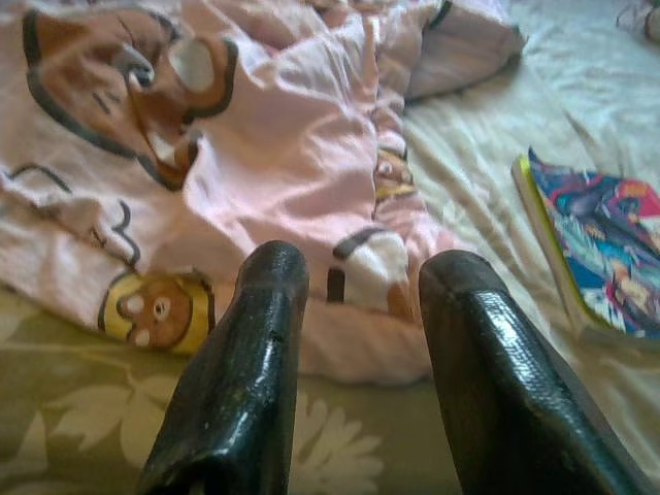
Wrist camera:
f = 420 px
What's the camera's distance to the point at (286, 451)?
about 0.070 metres
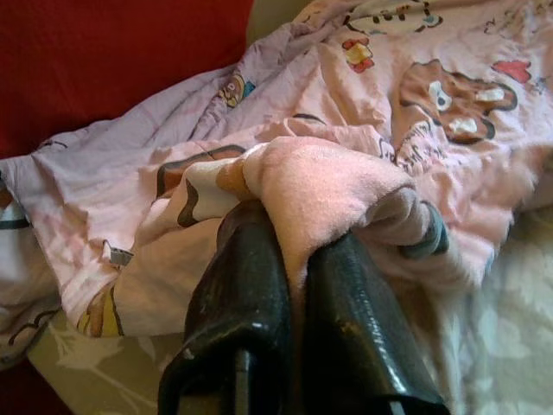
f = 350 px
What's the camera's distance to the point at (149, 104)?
about 0.566 metres
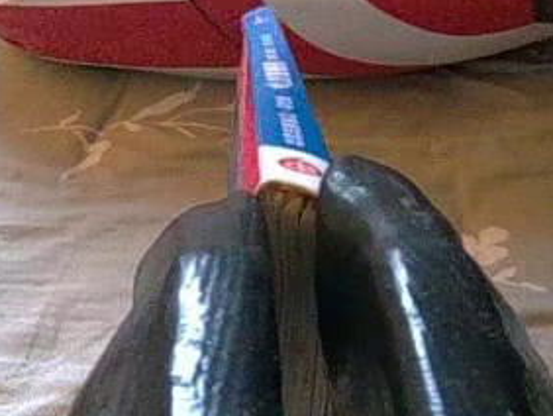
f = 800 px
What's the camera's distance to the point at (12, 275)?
about 0.560 metres
